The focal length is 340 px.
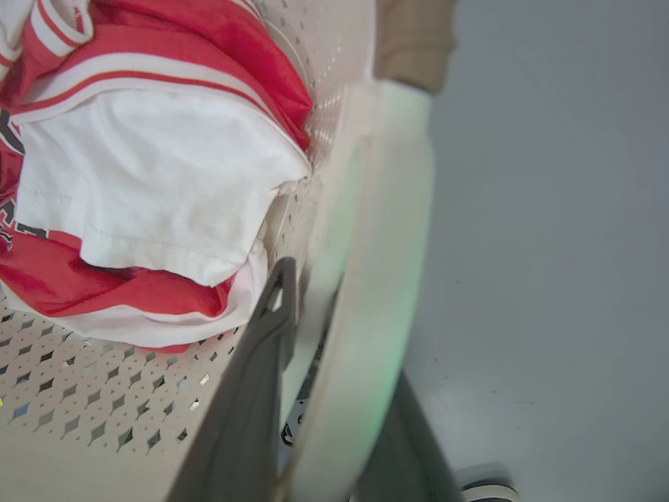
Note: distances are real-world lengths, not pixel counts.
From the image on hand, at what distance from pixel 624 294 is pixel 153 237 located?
0.578 meters

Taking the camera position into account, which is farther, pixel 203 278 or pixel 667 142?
pixel 667 142

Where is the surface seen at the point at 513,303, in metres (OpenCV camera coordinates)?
(0.243, 0.072, 0.486)

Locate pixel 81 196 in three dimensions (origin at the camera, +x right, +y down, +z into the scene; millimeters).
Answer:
(-123, -26, 155)

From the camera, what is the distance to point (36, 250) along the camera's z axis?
6.44 inches

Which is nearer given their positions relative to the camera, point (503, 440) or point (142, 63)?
point (142, 63)

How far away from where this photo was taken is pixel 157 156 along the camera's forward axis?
5.98 inches

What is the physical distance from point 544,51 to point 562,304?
32.0 cm

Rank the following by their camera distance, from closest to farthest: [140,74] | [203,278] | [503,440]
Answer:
1. [140,74]
2. [203,278]
3. [503,440]

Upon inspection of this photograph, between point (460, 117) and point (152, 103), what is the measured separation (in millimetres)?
374

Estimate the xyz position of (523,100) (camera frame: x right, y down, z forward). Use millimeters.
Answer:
(223, -179, 416)

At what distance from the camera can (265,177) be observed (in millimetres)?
165

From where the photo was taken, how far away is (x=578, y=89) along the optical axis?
1.356 feet

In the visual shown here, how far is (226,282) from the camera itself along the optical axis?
18.4cm

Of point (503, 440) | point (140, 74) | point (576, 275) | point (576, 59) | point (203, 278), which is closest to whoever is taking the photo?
point (140, 74)

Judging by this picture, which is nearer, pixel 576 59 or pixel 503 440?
pixel 576 59

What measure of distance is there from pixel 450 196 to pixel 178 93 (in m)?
0.370

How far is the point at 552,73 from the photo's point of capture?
16.07 inches

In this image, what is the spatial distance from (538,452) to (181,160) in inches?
26.73

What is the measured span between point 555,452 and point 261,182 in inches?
26.14

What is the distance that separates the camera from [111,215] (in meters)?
0.155

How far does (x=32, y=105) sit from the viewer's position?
0.464 ft

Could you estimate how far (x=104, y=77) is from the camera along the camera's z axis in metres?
0.136
